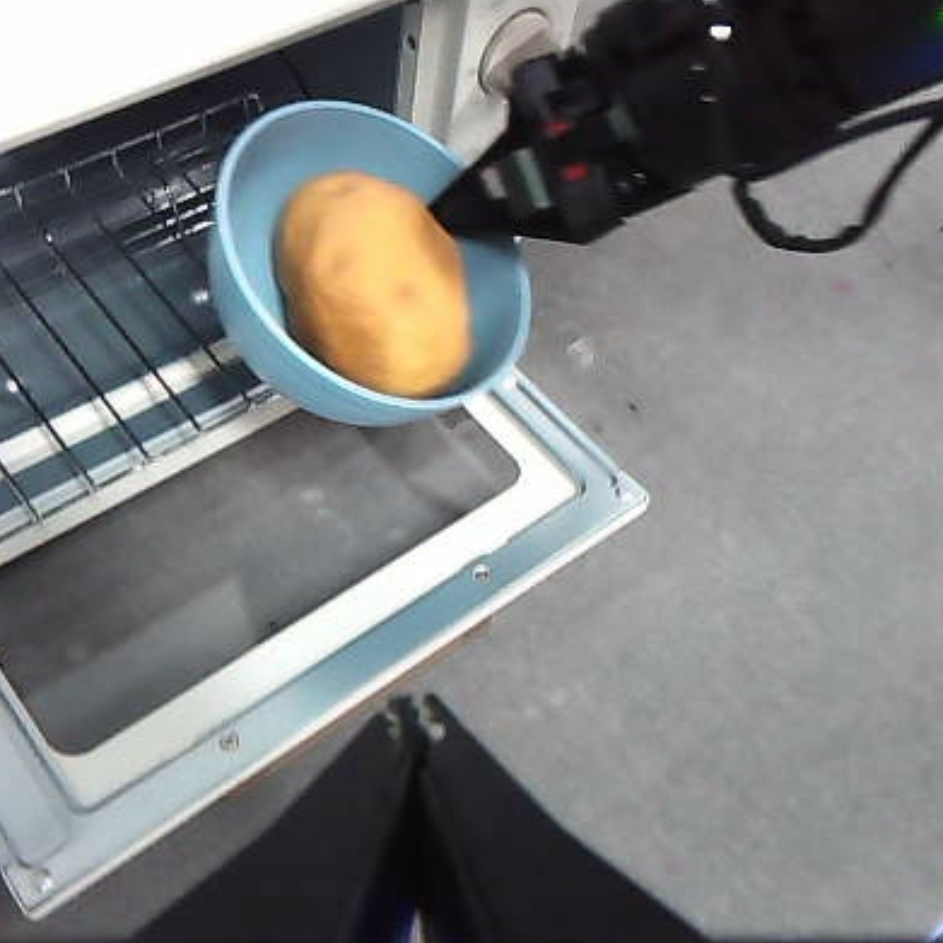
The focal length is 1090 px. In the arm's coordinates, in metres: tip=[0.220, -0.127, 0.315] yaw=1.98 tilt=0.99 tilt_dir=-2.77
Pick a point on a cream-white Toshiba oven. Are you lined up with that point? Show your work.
Cream-white Toshiba oven: pixel (75, 483)
Spot straight below the gripper: below the picture
Offset right in the picture ≈ -0.129 m
Offset up in the picture ≈ 0.238 m
Picture right, in the arm's axes = (cos(yaw), sin(yaw)) = (cos(1.98), sin(1.98)) = (-0.398, 0.917)
Picture up, in the arm's axes = (-sin(yaw), cos(yaw)) = (-0.917, -0.398)
Move = offset right * picture right + offset up * picture up = -0.129 * (-0.398, 0.917) + 0.238 * (-0.917, -0.398) = (-0.167, -0.213) m
New position = tip + move = (0.220, -0.127) + (-0.167, -0.213) = (0.053, -0.340) m
Distance to move = sqrt((-0.167)^2 + (-0.213)^2) = 0.271 m
Lined up (within 0.02 m)? 0.271 >= 0.02, so no
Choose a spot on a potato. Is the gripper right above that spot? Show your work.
Potato: pixel (372, 273)
Spot straight below the gripper: below the picture
Offset right in the picture ≈ -0.006 m
Offset up in the picture ≈ 0.264 m
Picture right, in the arm's axes = (cos(yaw), sin(yaw)) = (cos(1.98), sin(1.98)) = (-0.398, 0.917)
Picture up, in the arm's axes = (-sin(yaw), cos(yaw)) = (-0.917, -0.398)
Move = offset right * picture right + offset up * picture up = -0.006 * (-0.398, 0.917) + 0.264 * (-0.917, -0.398) = (-0.240, -0.111) m
New position = tip + move = (0.220, -0.127) + (-0.240, -0.111) = (-0.020, -0.238) m
Distance to move = sqrt((-0.240)^2 + (-0.111)^2) = 0.264 m
Lined up (within 0.02 m)? 0.264 >= 0.02, so no
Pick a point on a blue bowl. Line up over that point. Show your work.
Blue bowl: pixel (302, 141)
Spot straight below the gripper: below the picture
Offset right in the picture ≈ -0.034 m
Offset up in the picture ≈ 0.311 m
Picture right, in the arm's axes = (cos(yaw), sin(yaw)) = (cos(1.98), sin(1.98)) = (-0.398, 0.917)
Picture up, in the arm's axes = (-sin(yaw), cos(yaw)) = (-0.917, -0.398)
Move = offset right * picture right + offset up * picture up = -0.034 * (-0.398, 0.917) + 0.311 * (-0.917, -0.398) = (-0.272, -0.155) m
New position = tip + move = (0.220, -0.127) + (-0.272, -0.155) = (-0.052, -0.282) m
Distance to move = sqrt((-0.272)^2 + (-0.155)^2) = 0.313 m
Lined up to begin with (within 0.02 m)? 0.313 >= 0.02, so no
